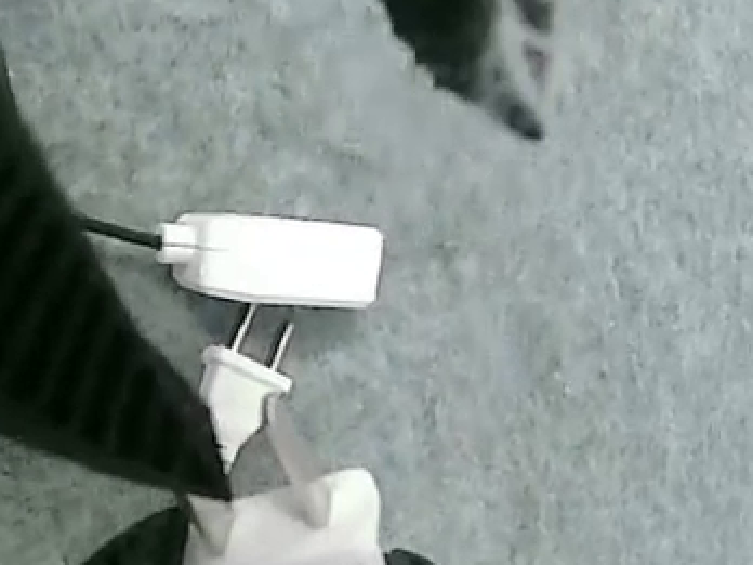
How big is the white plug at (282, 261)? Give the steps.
Actual span ≈ 5.6 cm
Endpoints: (161, 252), (379, 269)
Span in pixels = √((379 − 161)² + (269 − 252)²) = 219 px
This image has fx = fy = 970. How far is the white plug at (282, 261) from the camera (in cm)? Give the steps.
Distance from the camera = focal length × actual span ÷ span in pixels = 970 × 5.6 ÷ 219 = 24.8 cm
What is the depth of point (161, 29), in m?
0.258
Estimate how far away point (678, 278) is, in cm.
37.7
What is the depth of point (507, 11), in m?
0.082
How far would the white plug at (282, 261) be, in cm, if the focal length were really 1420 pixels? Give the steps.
Distance from the camera = focal length × actual span ÷ span in pixels = 1420 × 5.6 ÷ 219 = 36.3 cm
